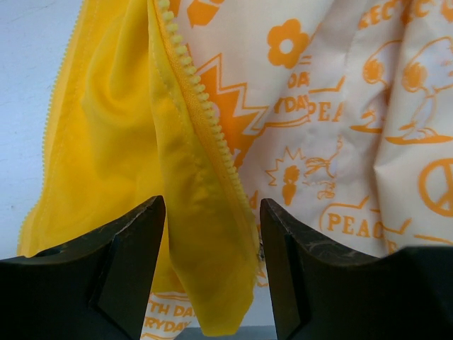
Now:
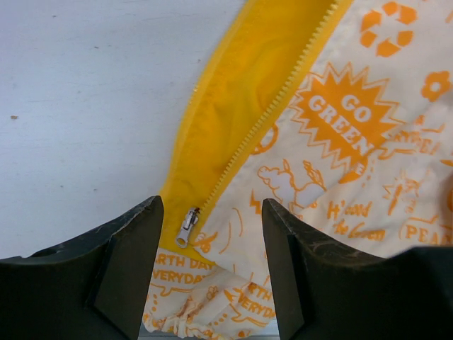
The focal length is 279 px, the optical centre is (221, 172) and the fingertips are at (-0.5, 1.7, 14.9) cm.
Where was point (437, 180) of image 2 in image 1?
[358, 153]
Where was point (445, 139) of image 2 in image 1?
[350, 99]
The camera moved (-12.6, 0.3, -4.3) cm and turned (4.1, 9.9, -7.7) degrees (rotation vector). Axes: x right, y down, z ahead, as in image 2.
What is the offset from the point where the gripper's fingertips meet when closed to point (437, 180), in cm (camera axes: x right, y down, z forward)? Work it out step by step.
Same point in image 1: (358, 153)
Lens distortion: small
Without the rotation = (358, 153) rotated by (-4.1, -9.9, 7.7) degrees = (302, 188)
Shift in x = 302 - 437 = -135 px
Pixels from centre = 302 - 221 = 81 px
Depth = (focal length · move right - pixels from centre · move ahead) / shift = (279 · (-12.6) - 81 · (-4.3)) / (-135) = (-3515.4 - (-348.3)) / (-135) = -3167.1 / (-135) = 23.5 cm
Right of the camera ≈ 18.5 cm
Down from the camera ≈ 0.7 cm
Offset = (right, down, depth) - fingertips = (18.5, 0.7, 23.5) - (-0.5, 1.7, 14.9) = (19.0, -1.0, 8.6) cm
Between the fingers? no
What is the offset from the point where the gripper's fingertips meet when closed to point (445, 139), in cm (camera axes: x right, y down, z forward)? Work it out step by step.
Same point in image 1: (350, 99)
Lens distortion: small
Without the rotation = (350, 99) rotated by (-4.1, -9.9, 7.7) degrees = (301, 137)
Shift in x = 301 - 445 = -144 px
Pixels from centre = 301 - 221 = 80 px
Depth = (focal length · move right - pixels from centre · move ahead) / shift = (279 · (-12.6) - 80 · (-4.3)) / (-144) = (-3515.4 - (-344)) / (-144) = -3171.4 / (-144) = 22.0 cm
Right of the camera ≈ 17.9 cm
Down from the camera ≈ -2.6 cm
Offset = (right, down, depth) - fingertips = (17.9, -2.6, 22.0) - (-0.5, 1.7, 14.9) = (18.4, -4.3, 7.1) cm
Between the fingers? no
